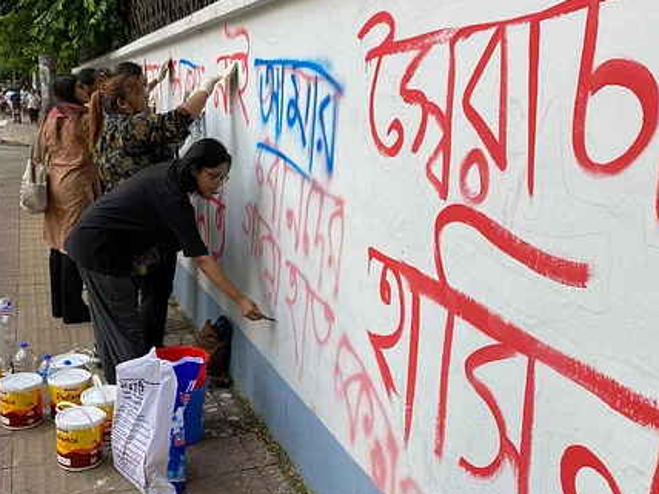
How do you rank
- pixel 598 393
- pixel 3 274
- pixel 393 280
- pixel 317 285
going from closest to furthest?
1. pixel 598 393
2. pixel 393 280
3. pixel 317 285
4. pixel 3 274

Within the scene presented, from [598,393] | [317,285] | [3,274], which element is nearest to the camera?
[598,393]

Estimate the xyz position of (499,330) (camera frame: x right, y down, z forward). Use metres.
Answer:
(0.41, 0.20, 1.81)

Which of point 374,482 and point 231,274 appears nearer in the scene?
point 374,482

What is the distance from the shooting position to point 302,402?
3.14 m

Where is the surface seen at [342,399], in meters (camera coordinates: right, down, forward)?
(0.05, 0.57, 2.73)

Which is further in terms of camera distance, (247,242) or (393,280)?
(247,242)

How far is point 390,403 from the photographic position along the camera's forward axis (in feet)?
7.78

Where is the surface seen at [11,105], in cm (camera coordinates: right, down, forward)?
(-1422, -634, 3177)

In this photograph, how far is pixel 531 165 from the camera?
167cm

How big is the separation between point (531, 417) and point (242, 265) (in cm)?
237

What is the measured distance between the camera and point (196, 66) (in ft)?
15.4

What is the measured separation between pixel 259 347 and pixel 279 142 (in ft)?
3.47

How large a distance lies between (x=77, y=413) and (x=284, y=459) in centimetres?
96

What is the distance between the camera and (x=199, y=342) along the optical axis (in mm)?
4167

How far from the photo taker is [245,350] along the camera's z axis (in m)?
3.88

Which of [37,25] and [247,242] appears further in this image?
[37,25]

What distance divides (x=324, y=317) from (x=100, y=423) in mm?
1178

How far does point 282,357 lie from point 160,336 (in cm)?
116

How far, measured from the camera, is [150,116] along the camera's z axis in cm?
396

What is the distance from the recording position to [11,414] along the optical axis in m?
3.54

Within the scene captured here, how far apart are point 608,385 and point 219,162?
2.18 metres

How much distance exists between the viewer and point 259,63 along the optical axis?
350cm
